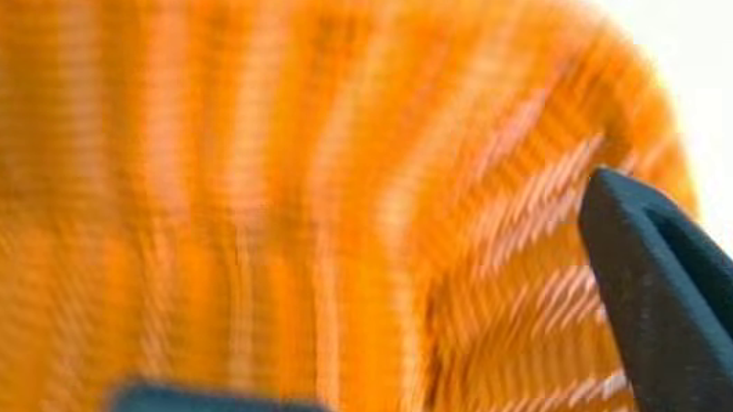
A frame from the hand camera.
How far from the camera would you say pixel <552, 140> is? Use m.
Somewhere near 0.227 m.
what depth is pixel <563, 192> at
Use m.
Estimated at 0.226 m.
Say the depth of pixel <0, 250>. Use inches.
Depth: 9.6 in.
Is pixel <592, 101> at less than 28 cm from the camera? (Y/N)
Y.
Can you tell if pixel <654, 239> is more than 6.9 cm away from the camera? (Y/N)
Y.
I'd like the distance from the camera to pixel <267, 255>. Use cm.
The depth is 26.2 cm.
